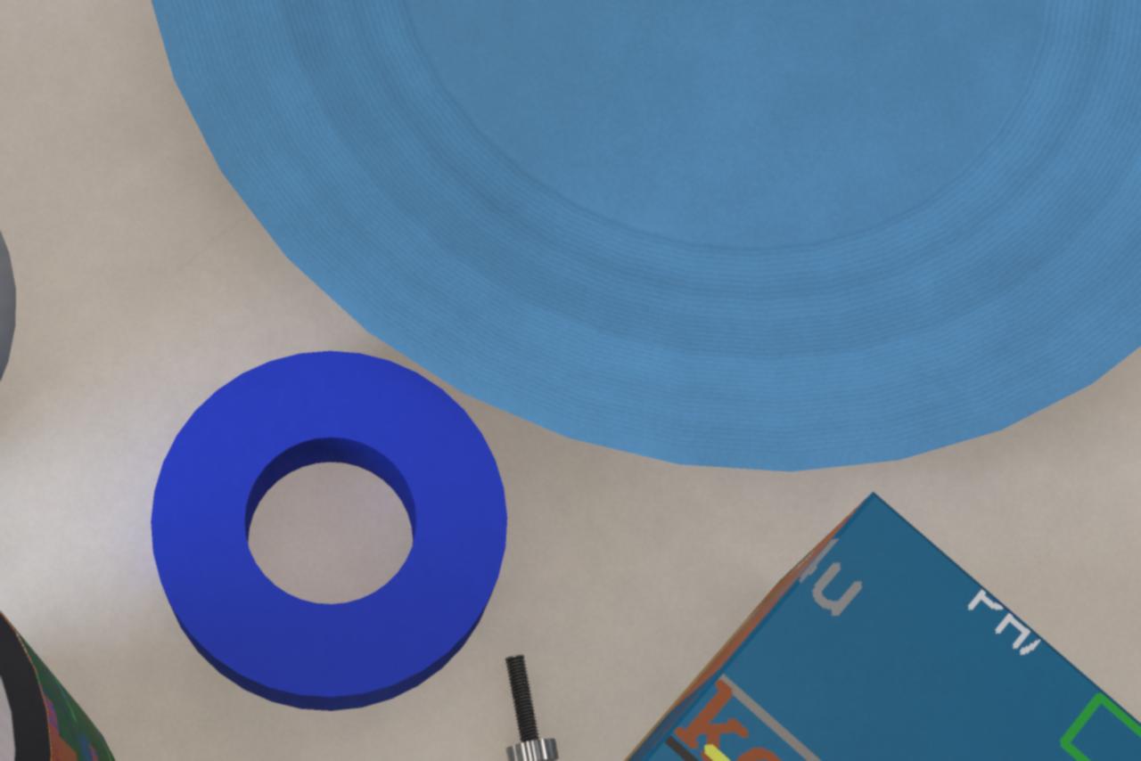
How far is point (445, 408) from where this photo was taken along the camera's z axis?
0.398 meters

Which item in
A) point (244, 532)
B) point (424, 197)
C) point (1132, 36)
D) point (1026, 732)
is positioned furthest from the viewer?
point (1132, 36)

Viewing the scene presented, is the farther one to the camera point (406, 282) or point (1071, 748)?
point (406, 282)

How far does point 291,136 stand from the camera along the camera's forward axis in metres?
0.413

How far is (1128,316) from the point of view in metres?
0.417

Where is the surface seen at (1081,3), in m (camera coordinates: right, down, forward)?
(0.112, -0.082, 0.453)

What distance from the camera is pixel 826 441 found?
1.319 feet

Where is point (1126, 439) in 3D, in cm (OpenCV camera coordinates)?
(11.6, 1.2, 43.2)

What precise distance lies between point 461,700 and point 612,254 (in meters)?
0.095

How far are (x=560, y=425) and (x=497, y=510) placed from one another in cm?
2.0

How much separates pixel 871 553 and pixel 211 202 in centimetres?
16.3

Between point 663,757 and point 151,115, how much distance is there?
18.4cm

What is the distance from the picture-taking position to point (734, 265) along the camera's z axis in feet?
1.401

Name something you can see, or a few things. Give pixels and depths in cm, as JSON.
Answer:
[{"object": "bolt", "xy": [526, 718], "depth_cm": 39.5}]

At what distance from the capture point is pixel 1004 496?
42.5 cm

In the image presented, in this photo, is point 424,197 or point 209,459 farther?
point 424,197

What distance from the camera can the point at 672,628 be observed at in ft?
1.344

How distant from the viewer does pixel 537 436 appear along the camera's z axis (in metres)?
0.418
